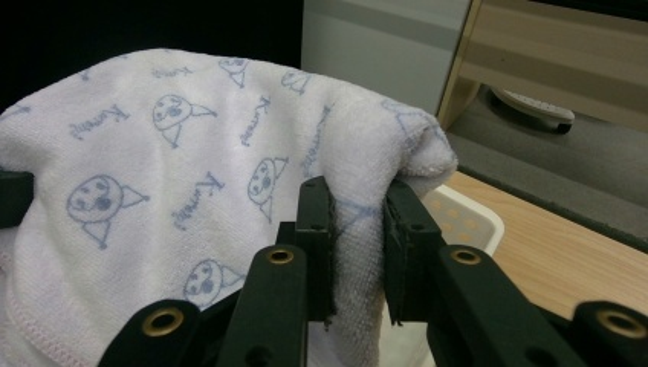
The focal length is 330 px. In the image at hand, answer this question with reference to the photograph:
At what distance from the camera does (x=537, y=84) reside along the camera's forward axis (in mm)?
1133

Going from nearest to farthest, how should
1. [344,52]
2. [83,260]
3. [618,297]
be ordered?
1. [83,260]
2. [618,297]
3. [344,52]

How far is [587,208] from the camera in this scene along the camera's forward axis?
1226 millimetres

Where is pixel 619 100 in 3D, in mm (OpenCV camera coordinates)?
(928, -260, 1033)

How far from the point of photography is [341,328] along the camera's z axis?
88 mm

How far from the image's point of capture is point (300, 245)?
0.077m

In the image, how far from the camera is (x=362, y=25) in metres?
1.311

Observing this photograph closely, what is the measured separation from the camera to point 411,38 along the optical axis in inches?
49.11

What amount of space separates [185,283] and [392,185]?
3.17 inches

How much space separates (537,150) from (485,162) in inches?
11.38

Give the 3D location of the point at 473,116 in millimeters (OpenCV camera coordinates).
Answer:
(751, -332, 1663)

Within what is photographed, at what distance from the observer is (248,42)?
114.2 cm

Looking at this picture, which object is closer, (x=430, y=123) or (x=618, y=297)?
(x=430, y=123)

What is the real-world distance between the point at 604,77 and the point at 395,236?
131.6 cm

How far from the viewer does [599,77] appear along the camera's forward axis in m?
1.030

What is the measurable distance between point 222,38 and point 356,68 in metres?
0.603

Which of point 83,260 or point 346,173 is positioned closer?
point 346,173
